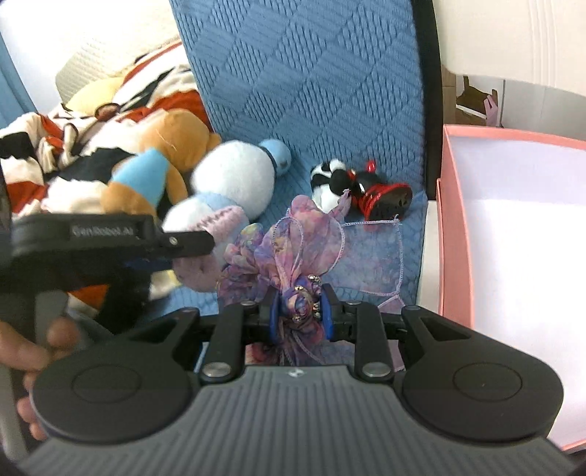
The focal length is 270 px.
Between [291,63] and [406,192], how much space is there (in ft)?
0.696

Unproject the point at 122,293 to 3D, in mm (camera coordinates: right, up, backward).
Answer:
(-233, -80, -311)

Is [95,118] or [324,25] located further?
[95,118]

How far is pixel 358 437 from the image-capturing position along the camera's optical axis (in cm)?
3.9

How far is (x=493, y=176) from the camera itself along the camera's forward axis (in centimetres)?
29.0

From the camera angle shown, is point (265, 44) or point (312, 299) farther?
point (265, 44)

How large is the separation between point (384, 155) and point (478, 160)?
12.5cm

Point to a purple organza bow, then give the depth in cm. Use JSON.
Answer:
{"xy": [293, 249], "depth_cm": 13.5}

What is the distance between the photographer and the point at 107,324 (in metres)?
0.283

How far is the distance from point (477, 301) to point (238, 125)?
0.415 meters

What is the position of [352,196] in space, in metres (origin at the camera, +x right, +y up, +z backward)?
(0.069, 0.046, -0.344)

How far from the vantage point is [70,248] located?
104 millimetres

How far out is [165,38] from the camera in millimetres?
815

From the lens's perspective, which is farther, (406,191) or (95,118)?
(95,118)

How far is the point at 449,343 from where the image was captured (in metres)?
0.063

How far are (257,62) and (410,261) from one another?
1.042 feet

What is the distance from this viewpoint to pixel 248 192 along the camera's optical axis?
1.201ft

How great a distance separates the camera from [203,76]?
359 millimetres
